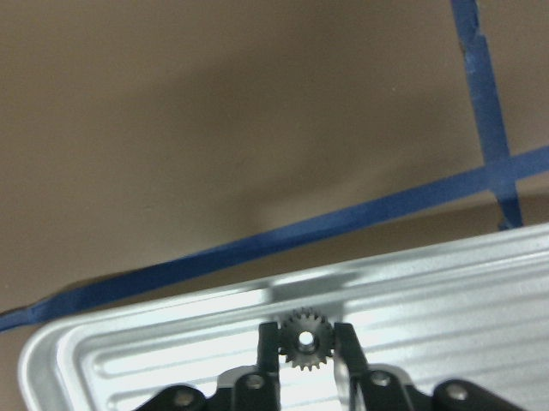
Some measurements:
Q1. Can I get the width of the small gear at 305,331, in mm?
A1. 19 mm

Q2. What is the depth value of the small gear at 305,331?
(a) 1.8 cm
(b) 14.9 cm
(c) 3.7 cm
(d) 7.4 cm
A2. b

